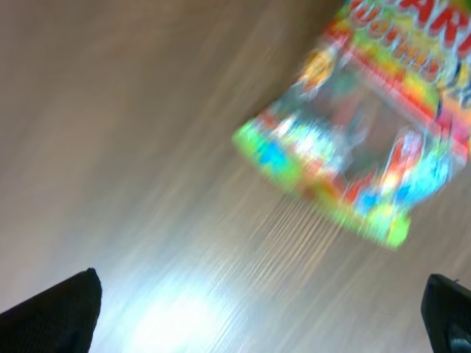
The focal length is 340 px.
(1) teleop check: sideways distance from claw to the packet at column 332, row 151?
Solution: That's 4.8 centimeters to the right.
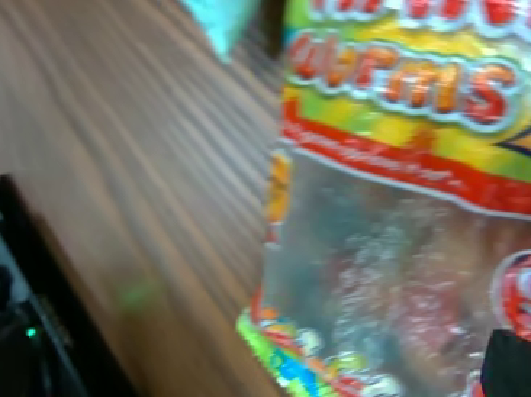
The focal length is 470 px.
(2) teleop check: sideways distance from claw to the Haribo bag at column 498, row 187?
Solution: That's 5.1 centimeters to the right.
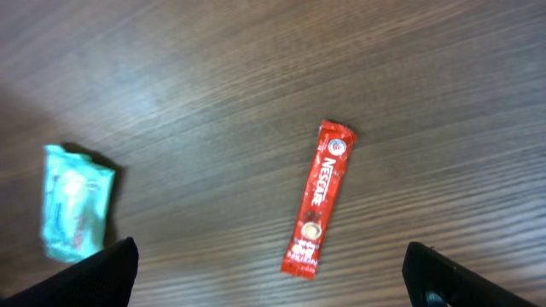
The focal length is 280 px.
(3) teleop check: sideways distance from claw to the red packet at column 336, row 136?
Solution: That's 5.6 centimeters to the right.
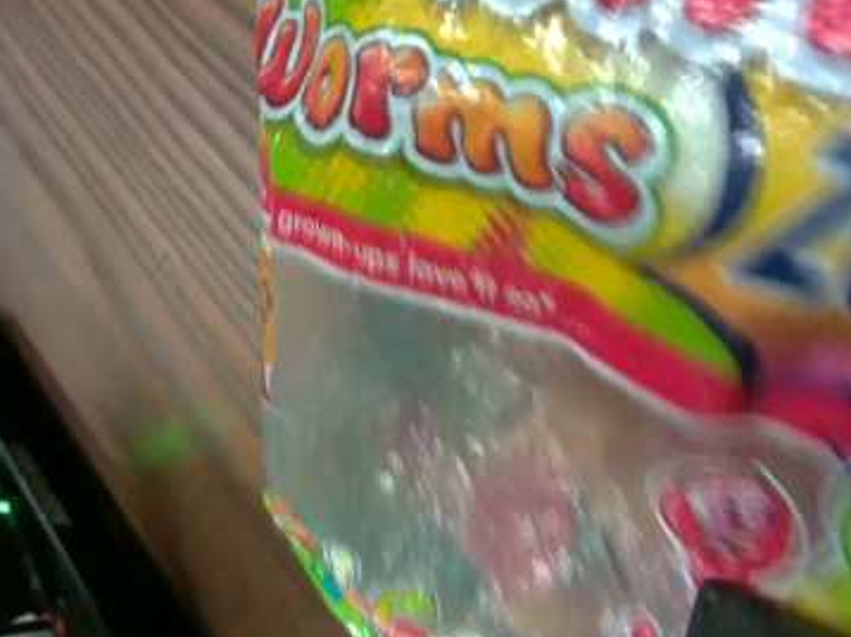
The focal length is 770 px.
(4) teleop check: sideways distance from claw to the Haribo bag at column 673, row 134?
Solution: That's 3.2 centimeters to the right.
